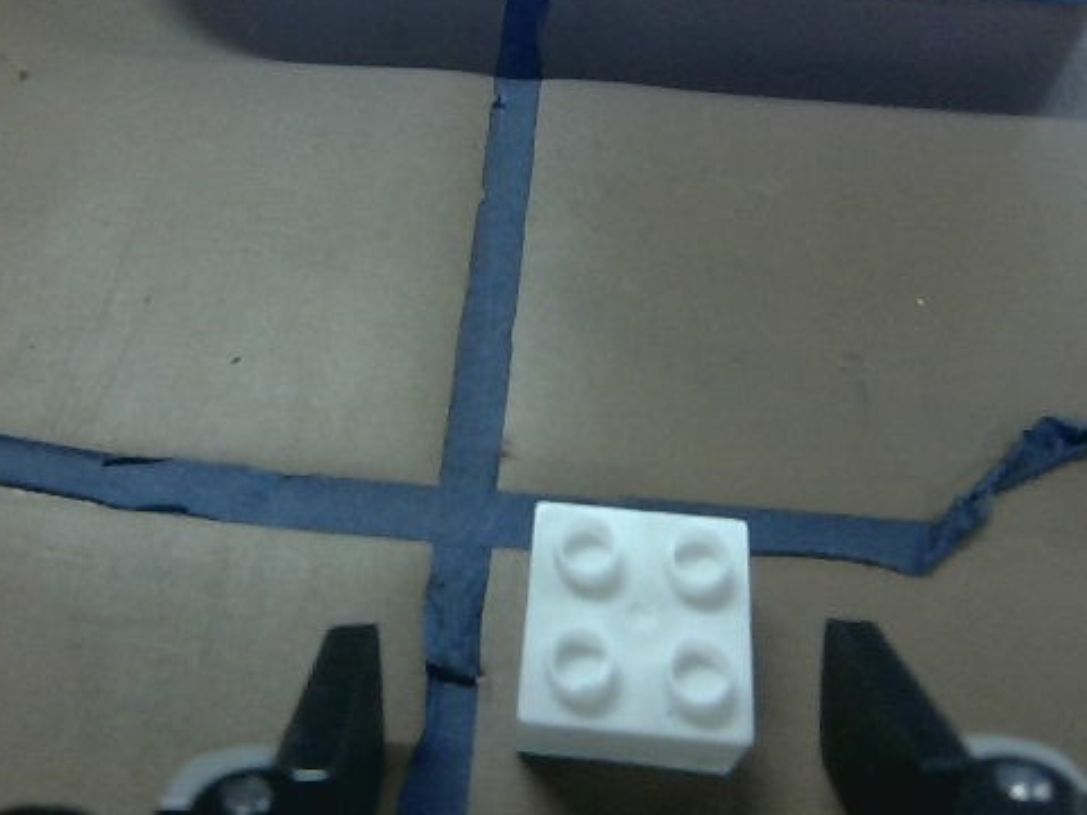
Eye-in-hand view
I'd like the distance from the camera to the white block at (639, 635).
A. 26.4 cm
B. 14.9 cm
B
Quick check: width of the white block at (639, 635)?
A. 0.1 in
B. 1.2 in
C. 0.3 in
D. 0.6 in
B
